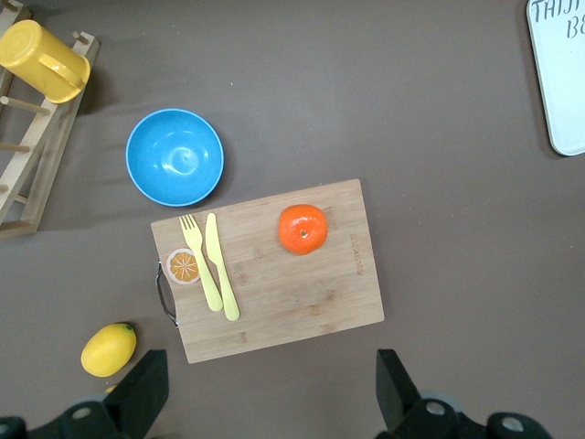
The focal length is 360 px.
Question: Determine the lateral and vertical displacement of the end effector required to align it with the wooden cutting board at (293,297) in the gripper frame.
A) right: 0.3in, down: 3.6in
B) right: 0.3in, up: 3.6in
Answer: A

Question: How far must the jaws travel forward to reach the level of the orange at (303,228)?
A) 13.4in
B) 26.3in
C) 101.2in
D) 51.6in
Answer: A

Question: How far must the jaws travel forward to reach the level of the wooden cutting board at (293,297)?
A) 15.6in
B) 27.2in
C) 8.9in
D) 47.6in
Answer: A

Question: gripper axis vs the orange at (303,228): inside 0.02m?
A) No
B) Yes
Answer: A

